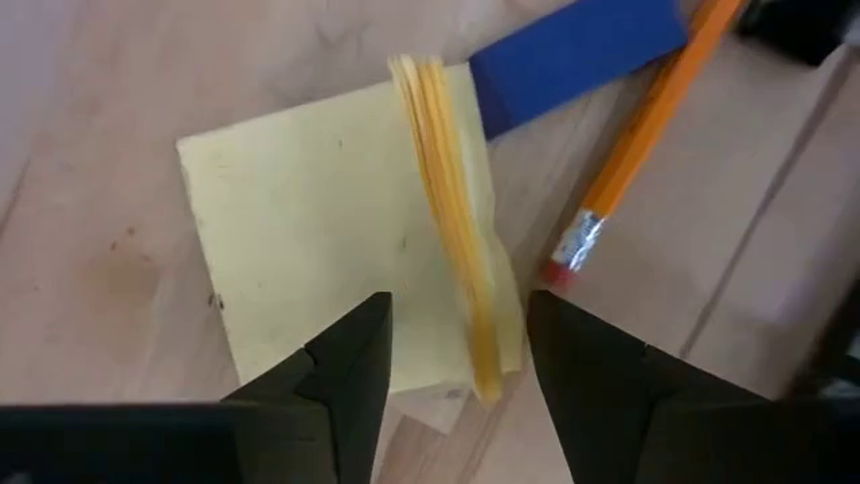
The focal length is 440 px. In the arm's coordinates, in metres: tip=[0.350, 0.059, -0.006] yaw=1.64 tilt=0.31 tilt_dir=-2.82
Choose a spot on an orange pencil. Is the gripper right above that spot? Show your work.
Orange pencil: at (595, 210)
Going straight down, the gripper lands at: (470, 316)
Error right in the image ≈ 0.030 m
Error up in the image ≈ 0.026 m
Image right, in the arm's axes = (cos(yaw), sin(yaw)) = (cos(1.64), sin(1.64)) = (-0.069, 0.998)
Image up, in the arm's axes = (-sin(yaw), cos(yaw)) = (-0.998, -0.069)
Move = error right × image right + error up × image up = 0.030 × (-0.069, 0.998) + 0.026 × (-0.998, -0.069) = (-0.028, 0.028) m
New position = tip + move = (0.350, 0.059) + (-0.028, 0.028) = (0.322, 0.087) m
Length of the move = √((-0.028)² + 0.028²) = 0.040 m
Lined up (within 0.02 m)? 0.040 ≥ 0.02, so no
